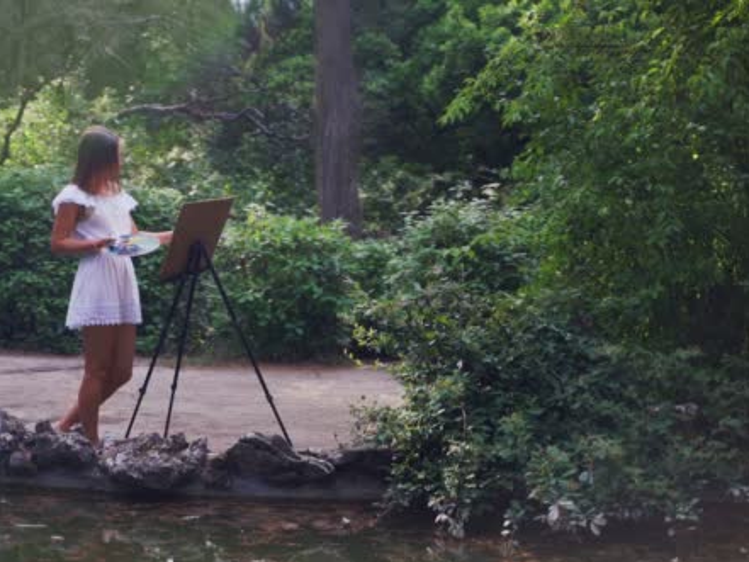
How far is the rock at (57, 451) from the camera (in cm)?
694.1
